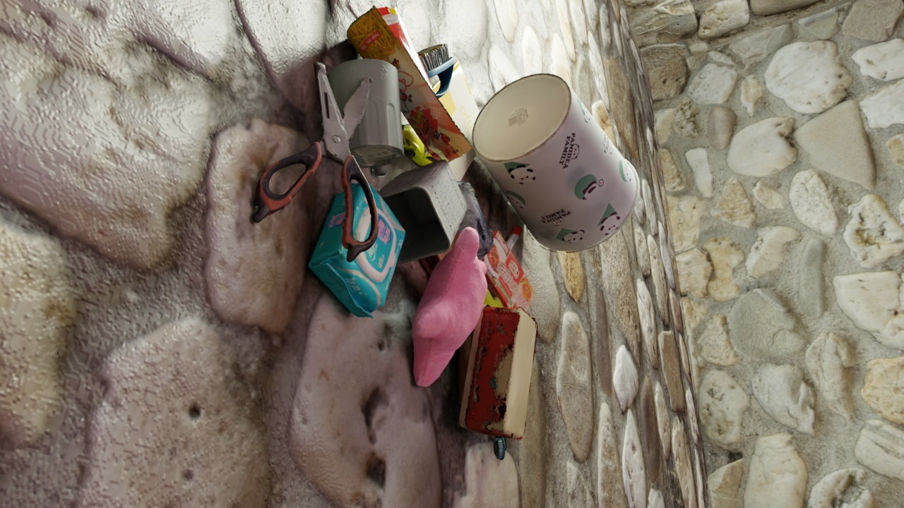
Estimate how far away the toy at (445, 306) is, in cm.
82.4
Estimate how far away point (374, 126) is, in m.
0.734
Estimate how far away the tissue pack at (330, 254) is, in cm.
71.5
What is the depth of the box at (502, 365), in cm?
86.3
